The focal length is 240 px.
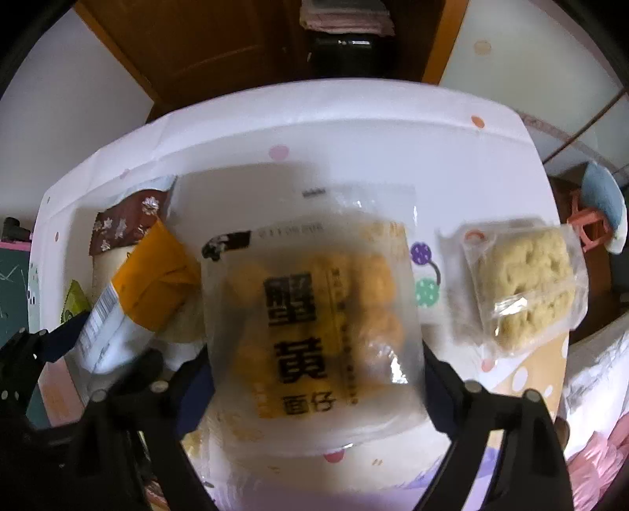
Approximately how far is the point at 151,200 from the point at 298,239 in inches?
4.55

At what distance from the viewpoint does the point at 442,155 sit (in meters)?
0.127

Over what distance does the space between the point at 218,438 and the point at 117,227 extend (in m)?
0.163

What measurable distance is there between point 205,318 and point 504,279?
0.442 ft

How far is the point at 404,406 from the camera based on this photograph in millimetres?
79

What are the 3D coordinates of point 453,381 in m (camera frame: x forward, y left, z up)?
(0.073, -0.052, -0.042)

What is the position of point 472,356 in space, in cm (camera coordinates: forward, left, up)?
(11.1, -9.1, -4.9)

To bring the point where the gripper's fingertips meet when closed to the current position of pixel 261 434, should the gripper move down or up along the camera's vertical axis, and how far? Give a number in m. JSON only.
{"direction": "down", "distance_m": 0.028}

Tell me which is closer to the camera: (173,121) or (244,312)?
(244,312)

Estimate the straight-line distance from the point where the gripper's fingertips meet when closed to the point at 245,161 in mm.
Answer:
116

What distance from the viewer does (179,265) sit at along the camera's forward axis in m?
0.108

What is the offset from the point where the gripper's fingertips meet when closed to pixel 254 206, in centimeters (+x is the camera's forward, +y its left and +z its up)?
(0.4, 3.6, 7.4)

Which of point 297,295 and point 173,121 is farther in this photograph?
point 173,121

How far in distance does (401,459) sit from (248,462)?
9.6cm

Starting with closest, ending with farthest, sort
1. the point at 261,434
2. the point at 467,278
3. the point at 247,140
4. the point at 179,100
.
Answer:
the point at 261,434
the point at 467,278
the point at 247,140
the point at 179,100

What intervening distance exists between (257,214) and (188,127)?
109mm

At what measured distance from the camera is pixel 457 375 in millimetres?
75

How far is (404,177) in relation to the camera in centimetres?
12.8

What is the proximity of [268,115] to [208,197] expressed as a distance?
0.072 m

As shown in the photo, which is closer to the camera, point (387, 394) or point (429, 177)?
point (387, 394)

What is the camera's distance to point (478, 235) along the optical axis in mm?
119

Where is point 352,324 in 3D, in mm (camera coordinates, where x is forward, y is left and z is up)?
(79, -13, -18)

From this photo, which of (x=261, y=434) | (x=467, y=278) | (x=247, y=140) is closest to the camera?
(x=261, y=434)

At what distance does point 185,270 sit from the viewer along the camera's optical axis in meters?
0.110

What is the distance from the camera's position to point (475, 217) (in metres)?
0.121

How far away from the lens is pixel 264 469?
11.3 centimetres

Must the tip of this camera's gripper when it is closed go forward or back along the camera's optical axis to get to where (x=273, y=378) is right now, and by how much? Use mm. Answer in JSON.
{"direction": "back", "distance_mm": 51}
